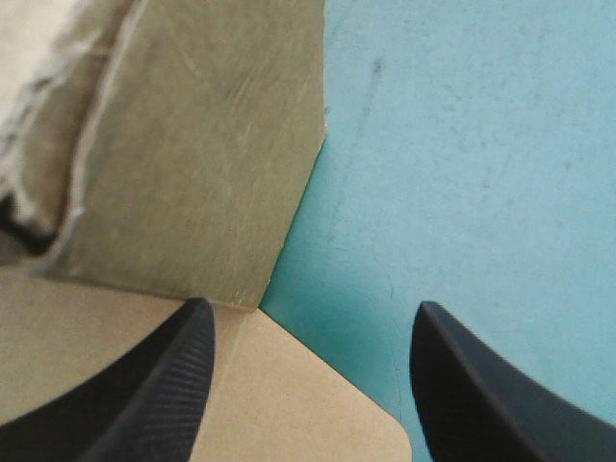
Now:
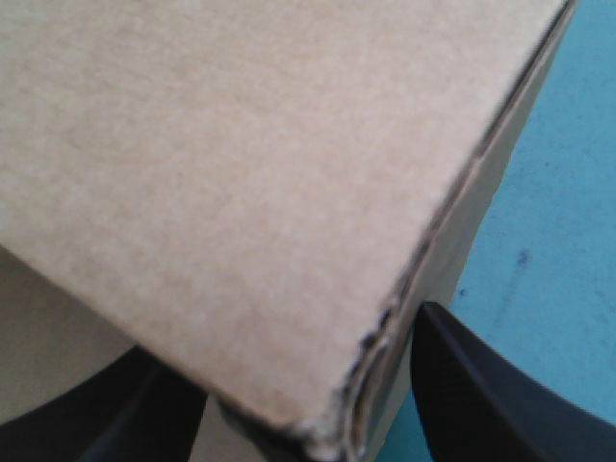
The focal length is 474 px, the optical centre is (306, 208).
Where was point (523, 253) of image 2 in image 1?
[377, 63]
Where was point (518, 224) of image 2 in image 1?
[370, 35]
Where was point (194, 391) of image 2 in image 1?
on the gripper
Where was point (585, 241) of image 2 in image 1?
[432, 40]
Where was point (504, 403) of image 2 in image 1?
on the gripper
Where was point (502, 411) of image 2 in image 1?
on the gripper
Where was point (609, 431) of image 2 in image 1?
on the gripper
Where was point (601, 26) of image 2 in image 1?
out of view
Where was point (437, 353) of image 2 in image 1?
on the gripper
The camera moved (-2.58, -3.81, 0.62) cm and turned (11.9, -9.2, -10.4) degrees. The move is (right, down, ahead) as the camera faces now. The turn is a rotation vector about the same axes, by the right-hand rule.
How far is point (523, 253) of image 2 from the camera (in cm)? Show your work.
Same point in image 1: (377, 63)
Lens distortion: small
Without the rotation = (377, 63) rotated by (-11.9, 9.2, 10.4) degrees = (470, 184)
Disparity in y = 184 - 253 = -69 px
Pixels from centre = 184 - 208 = -24 px
Depth = (focal length * move down - pixels from centre * move ahead) / disparity = (474 * (-3.81) - (-24) * 0.62) / (-69) = (-1805.94 - (-14.88)) / (-69) = -1791.06 / (-69) = 26.0 cm
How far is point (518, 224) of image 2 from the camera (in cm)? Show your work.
Same point in image 1: (370, 35)
Lens distortion: small
Without the rotation = (370, 35) rotated by (-11.9, 9.2, 10.4) degrees = (466, 156)
Disparity in y = 156 - 224 = -68 px
Pixels from centre = 156 - 208 = -52 px
Depth = (focal length * move down - pixels from centre * move ahead) / disparity = (474 * (-3.81) - (-52) * 0.62) / (-68) = (-1805.94 - (-32.24)) / (-68) = -1773.7 / (-68) = 26.1 cm
